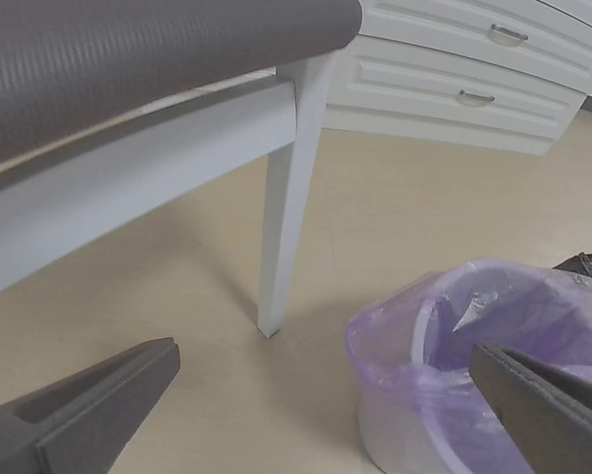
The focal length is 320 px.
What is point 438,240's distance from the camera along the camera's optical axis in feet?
2.042

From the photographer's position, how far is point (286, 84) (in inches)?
6.52

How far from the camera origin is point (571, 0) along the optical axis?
47.0 cm

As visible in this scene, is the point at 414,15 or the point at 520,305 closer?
the point at 520,305

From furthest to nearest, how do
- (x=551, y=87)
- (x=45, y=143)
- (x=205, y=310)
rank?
(x=551, y=87)
(x=205, y=310)
(x=45, y=143)

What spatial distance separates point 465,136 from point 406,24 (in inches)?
16.13

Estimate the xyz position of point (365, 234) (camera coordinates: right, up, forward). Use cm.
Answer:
(13.3, 0.3, 61.3)

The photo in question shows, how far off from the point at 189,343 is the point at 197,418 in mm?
105

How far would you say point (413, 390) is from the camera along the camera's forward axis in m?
0.215

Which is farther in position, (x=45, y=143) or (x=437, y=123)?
(x=437, y=123)

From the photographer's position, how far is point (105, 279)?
48.8 centimetres

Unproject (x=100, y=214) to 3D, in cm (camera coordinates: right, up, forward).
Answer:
(-8.3, 0.8, 12.6)

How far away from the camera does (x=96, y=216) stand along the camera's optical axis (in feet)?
0.410

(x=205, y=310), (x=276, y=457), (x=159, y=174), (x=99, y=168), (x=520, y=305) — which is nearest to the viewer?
(x=99, y=168)

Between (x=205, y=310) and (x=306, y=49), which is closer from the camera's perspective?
(x=306, y=49)

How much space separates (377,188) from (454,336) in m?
0.442

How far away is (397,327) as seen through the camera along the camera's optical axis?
0.257 metres

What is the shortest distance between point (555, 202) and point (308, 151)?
2.985ft

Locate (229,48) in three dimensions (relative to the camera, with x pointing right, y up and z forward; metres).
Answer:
(-0.023, 0.061, 0.095)

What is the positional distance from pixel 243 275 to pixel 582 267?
54.8cm

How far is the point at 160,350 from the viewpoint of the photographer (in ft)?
0.303

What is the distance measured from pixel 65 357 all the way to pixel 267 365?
0.955 ft

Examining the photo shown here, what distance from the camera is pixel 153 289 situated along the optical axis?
49.1 cm
